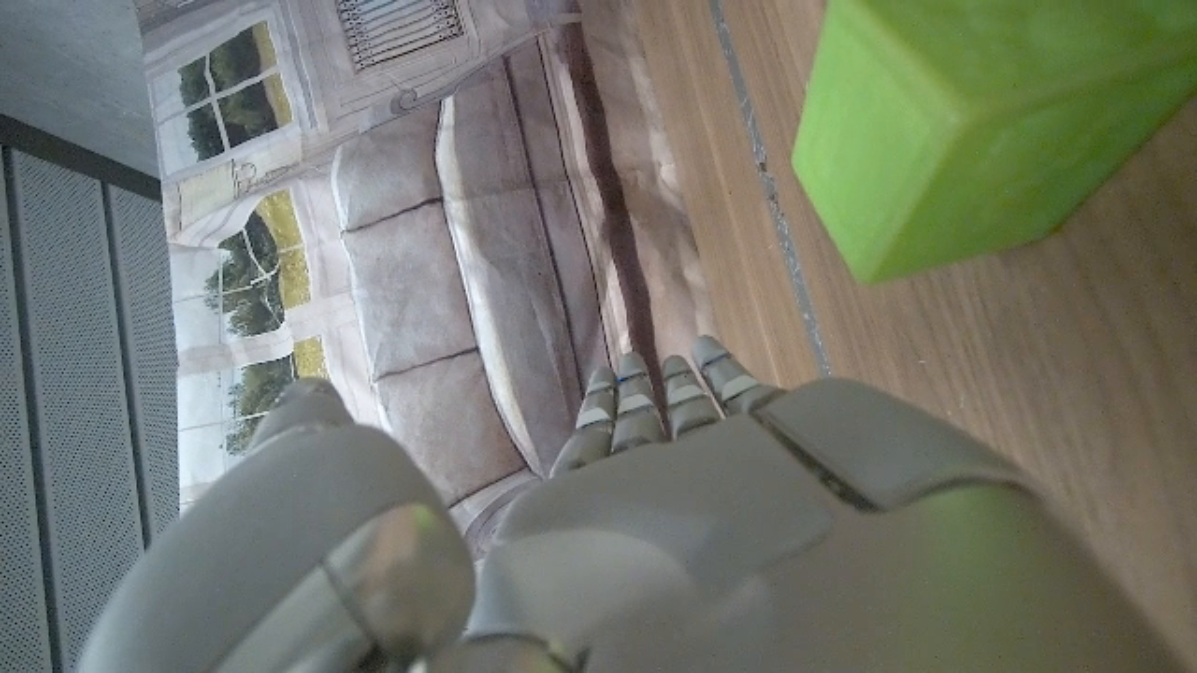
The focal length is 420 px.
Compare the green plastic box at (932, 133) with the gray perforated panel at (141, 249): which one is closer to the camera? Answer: green plastic box
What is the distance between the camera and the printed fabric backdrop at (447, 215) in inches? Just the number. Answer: 21.5
